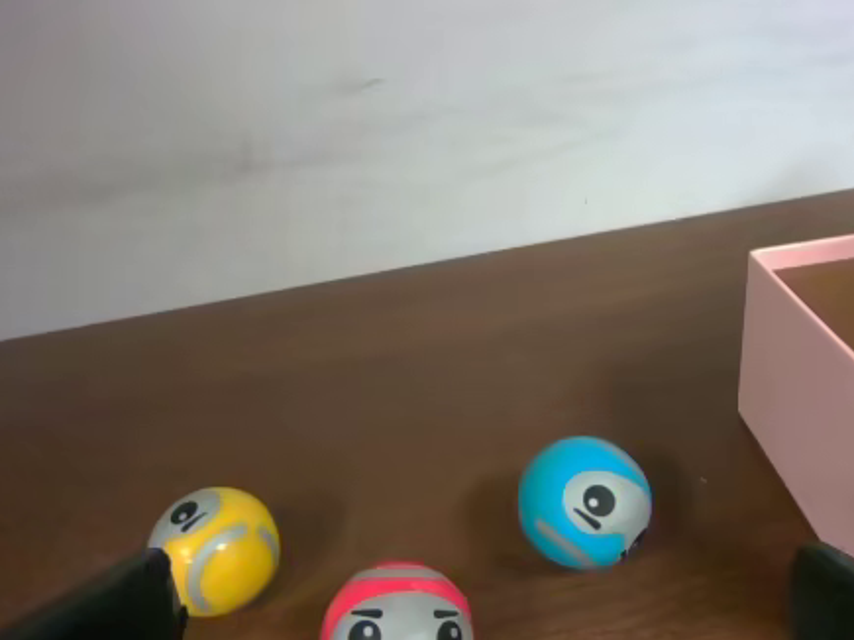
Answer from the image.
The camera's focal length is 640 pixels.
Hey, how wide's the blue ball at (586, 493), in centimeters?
approx. 5.4 cm

